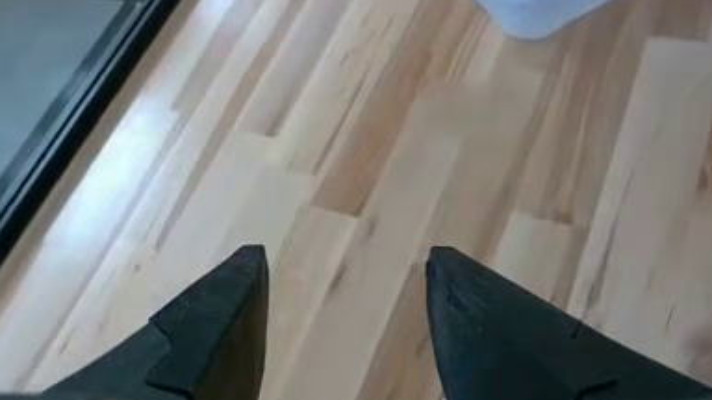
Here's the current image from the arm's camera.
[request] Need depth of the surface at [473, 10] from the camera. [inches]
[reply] I'd estimate 17.9 in.
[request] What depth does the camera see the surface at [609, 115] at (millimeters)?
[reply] Somewhere near 380 mm.
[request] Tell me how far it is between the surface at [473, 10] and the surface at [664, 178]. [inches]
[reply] 7.4 in
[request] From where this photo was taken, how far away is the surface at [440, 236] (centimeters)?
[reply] That's 37.3 cm.
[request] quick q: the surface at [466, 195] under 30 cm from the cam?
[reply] No.
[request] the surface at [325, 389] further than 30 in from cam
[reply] No.
